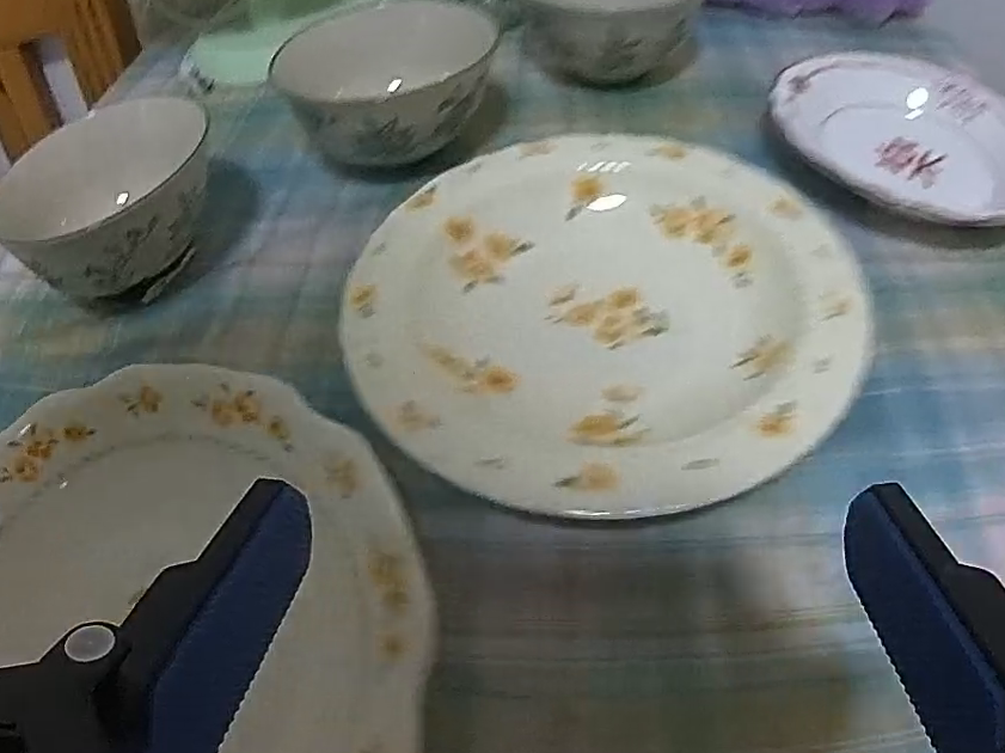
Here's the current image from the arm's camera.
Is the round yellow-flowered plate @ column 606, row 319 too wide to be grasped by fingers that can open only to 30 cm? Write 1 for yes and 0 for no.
0
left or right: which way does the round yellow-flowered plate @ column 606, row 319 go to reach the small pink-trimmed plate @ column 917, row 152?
Right.
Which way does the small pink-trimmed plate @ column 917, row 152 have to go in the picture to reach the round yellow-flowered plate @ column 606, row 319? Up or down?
Down.
